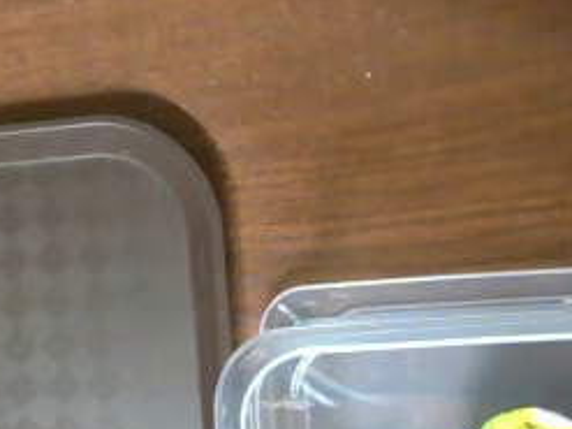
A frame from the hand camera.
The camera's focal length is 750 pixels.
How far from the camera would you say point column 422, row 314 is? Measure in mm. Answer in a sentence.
From the viewpoint of this photo, point column 422, row 314 is 284 millimetres away.
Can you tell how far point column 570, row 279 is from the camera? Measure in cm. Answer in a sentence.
Relative to the camera, point column 570, row 279 sits at a depth of 28.9 centimetres.
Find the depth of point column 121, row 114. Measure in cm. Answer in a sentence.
The distance between the lens and point column 121, row 114 is 29.7 centimetres.
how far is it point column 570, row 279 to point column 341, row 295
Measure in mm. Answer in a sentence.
Point column 570, row 279 and point column 341, row 295 sit about 79 millimetres from each other.
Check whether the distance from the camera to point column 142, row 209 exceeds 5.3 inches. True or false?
True.
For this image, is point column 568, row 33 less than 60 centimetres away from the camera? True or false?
True.
